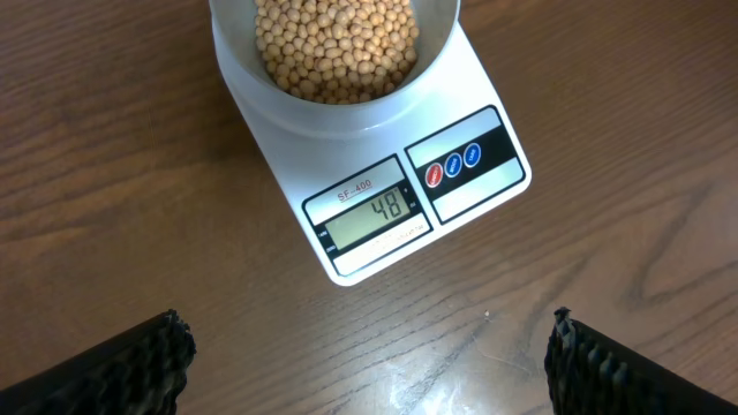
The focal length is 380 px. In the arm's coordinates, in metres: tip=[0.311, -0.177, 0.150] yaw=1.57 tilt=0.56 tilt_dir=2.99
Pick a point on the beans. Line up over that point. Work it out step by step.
Beans: pixel (334, 46)
Going straight down, the gripper lands at: (348, 282)
Offset right in the image: about -0.011 m
Offset up in the image: about 0.131 m
Image right, in the arm's axes = (cos(yaw), sin(yaw)) = (cos(1.57), sin(1.57)) = (0.001, 1.000)
Image up, in the arm's axes = (-sin(yaw), cos(yaw)) = (-1.000, 0.001)
Move = offset right * image right + offset up * image up = -0.011 * (0.001, 1.000) + 0.131 * (-1.000, 0.001) = (-0.131, -0.011) m
New position = tip + move = (0.311, -0.177) + (-0.131, -0.011) = (0.180, -0.188) m
Length of the move = sqrt((-0.131)^2 + (-0.011)^2) = 0.131 m
Lined up to begin with (within 0.02 m)? 0.131 >= 0.02, so no
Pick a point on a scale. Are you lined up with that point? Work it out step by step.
Scale: pixel (381, 208)
Going straight down, the gripper lands at: (348, 282)
Offset right in the image: about 0.020 m
Offset up in the image: about 0.047 m
Image right, in the arm's axes = (cos(yaw), sin(yaw)) = (cos(1.57), sin(1.57)) = (0.001, 1.000)
Image up, in the arm's axes = (-sin(yaw), cos(yaw)) = (-1.000, 0.001)
Move = offset right * image right + offset up * image up = 0.020 * (0.001, 1.000) + 0.047 * (-1.000, 0.001) = (-0.047, 0.020) m
New position = tip + move = (0.311, -0.177) + (-0.047, 0.020) = (0.264, -0.157) m
Length of the move = sqrt((-0.047)^2 + 0.020^2) = 0.051 m
Lined up (within 0.02 m)? 0.051 >= 0.02, so no
